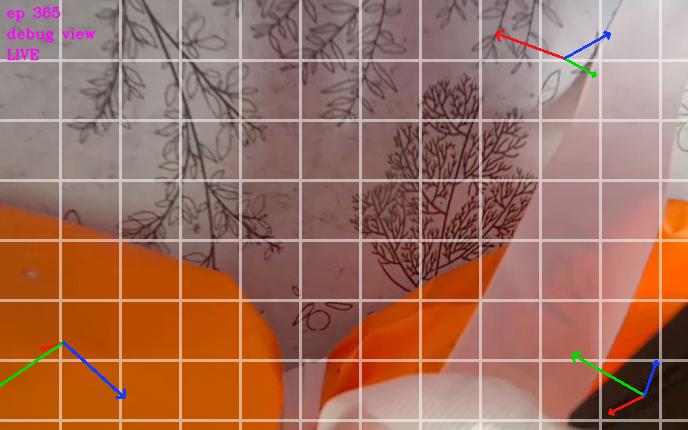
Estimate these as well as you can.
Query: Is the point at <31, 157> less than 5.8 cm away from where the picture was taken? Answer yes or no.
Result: no
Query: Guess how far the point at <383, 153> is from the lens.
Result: 13.5 cm
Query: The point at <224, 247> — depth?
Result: 13.5 cm
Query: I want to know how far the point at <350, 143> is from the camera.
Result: 13.3 cm
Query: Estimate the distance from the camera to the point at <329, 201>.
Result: 13.6 cm
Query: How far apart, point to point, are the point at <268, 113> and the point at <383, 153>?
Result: 2.9 cm
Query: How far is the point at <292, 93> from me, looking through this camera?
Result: 12.9 cm
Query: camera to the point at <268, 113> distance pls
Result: 12.9 cm
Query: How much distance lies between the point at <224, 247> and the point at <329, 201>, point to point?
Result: 2.7 cm
